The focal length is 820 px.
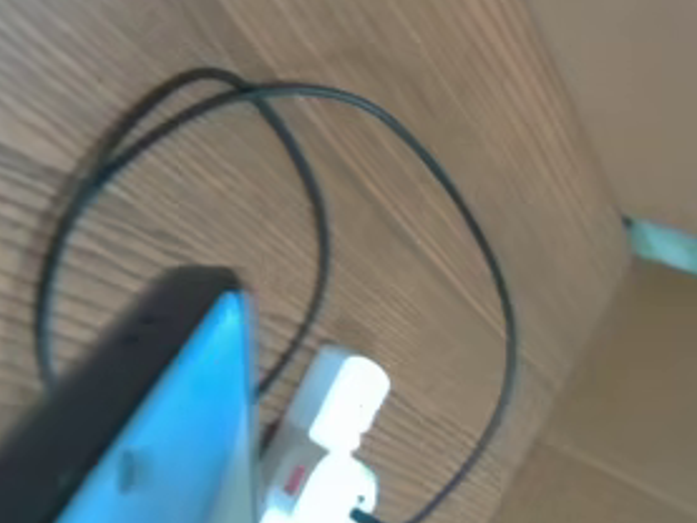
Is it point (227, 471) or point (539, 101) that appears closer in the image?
point (227, 471)

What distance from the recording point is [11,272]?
32.7 centimetres

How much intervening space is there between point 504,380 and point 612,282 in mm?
194

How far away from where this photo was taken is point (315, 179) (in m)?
0.46

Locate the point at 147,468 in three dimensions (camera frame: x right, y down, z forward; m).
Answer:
(-0.017, 0.018, 0.068)

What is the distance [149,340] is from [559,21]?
543 millimetres

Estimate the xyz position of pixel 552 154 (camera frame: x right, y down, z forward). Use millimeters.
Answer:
(156, -81, 663)

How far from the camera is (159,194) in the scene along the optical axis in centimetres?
37.6

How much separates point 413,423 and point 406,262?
0.483ft

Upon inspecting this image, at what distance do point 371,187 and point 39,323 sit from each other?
0.742 ft

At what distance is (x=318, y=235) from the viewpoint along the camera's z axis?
18.69 inches

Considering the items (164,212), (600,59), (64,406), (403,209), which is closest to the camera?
(64,406)

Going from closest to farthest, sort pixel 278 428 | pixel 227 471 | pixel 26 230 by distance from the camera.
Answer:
pixel 227 471 < pixel 26 230 < pixel 278 428

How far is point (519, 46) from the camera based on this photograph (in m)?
0.58

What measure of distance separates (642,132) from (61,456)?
25.47 inches

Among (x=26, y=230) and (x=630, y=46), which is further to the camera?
(x=630, y=46)

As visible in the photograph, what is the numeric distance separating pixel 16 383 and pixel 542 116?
0.44 metres

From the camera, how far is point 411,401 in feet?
2.04

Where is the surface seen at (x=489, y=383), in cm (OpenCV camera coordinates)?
(11.9, 10.6, 71.3)

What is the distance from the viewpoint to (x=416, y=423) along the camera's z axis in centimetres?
63.7

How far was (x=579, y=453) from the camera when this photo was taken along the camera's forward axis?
809mm

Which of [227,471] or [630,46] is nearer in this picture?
[227,471]

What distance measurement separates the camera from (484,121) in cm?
57.4
